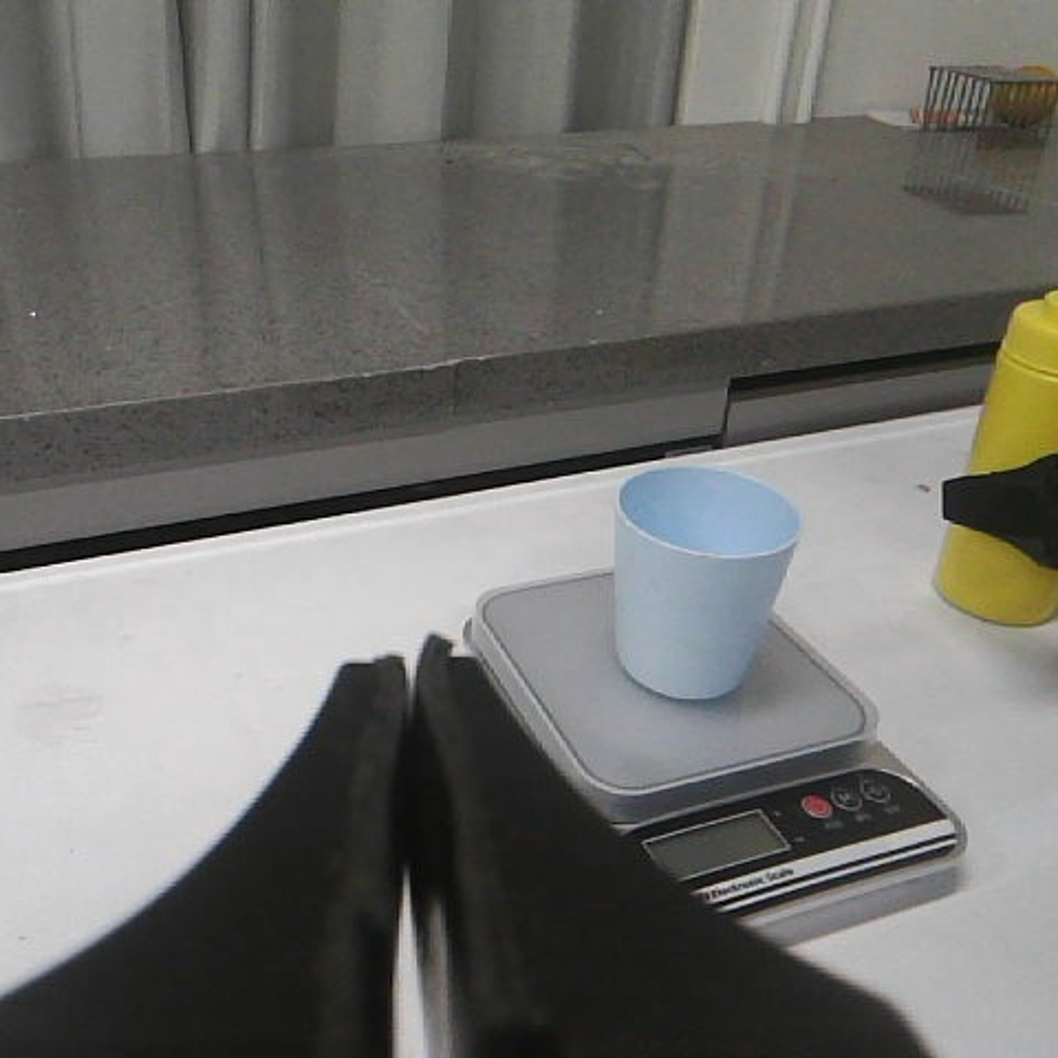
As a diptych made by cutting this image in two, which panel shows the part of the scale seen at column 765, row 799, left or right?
right
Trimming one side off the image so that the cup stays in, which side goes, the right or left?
left
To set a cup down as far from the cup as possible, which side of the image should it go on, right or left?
left
